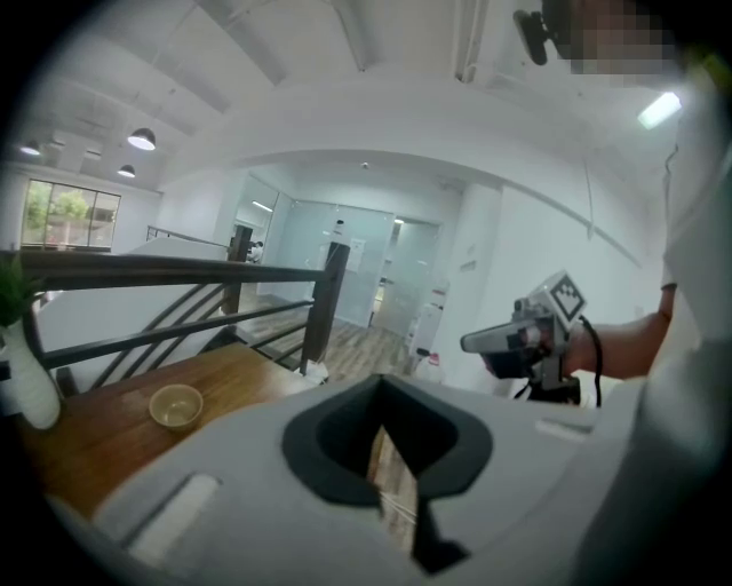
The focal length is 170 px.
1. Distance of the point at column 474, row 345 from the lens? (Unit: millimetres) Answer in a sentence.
Along the camera's viewing axis, the point at column 474, row 345 is 212mm out.
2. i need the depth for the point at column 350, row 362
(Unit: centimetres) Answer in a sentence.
The point at column 350, row 362 appears at a camera distance of 202.5cm.
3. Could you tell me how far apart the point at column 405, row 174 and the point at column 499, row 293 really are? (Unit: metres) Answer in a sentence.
The real-world distance between the point at column 405, row 174 and the point at column 499, row 293 is approximately 3.125m.
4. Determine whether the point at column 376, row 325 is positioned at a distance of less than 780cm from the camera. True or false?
True.
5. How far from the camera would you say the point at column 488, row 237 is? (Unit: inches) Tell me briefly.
The depth of the point at column 488, row 237 is 54.4in.
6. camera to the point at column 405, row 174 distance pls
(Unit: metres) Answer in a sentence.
The point at column 405, row 174 appears at a camera distance of 3.169m.
